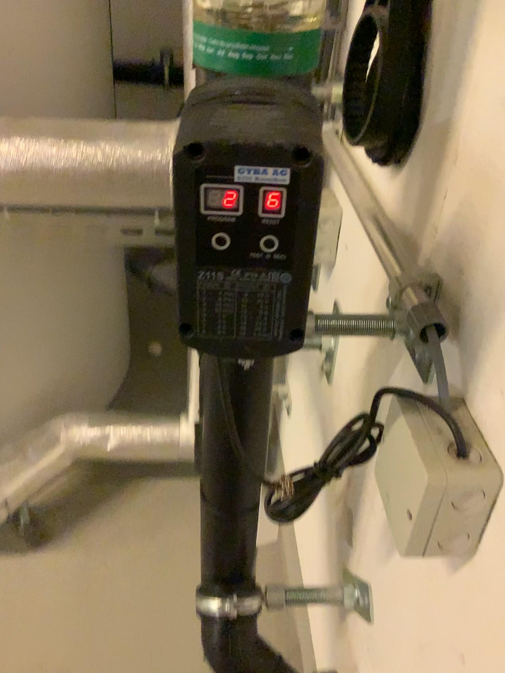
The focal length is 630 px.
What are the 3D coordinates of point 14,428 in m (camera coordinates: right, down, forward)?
(-0.50, 0.19, 1.32)

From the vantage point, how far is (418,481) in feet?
1.28

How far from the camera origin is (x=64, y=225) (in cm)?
115

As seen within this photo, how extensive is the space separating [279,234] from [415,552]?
0.23 metres

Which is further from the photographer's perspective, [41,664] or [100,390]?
[100,390]

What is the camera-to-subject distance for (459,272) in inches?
17.4

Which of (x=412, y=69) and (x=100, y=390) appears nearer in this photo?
(x=412, y=69)

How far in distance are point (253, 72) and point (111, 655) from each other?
40.6 inches

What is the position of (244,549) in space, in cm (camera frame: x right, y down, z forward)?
(-1, 21, 64)

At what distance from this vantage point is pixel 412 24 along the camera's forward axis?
511 mm

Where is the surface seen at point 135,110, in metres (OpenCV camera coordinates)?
(-0.32, -0.63, 1.73)

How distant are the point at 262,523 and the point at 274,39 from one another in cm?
61

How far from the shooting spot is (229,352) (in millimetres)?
386

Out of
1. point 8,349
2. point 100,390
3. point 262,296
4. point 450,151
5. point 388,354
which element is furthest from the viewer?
point 100,390

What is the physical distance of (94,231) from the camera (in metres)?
1.27

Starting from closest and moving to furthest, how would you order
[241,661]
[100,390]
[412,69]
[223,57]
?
[223,57], [412,69], [241,661], [100,390]

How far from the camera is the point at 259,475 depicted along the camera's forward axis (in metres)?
0.56

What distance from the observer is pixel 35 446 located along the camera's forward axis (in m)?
1.23

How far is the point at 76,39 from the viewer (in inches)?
44.6

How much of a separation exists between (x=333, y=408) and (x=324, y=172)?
0.31 meters

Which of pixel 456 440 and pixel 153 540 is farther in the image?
pixel 153 540

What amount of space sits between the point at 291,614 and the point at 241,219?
37.1 inches

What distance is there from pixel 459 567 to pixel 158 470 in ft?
3.57
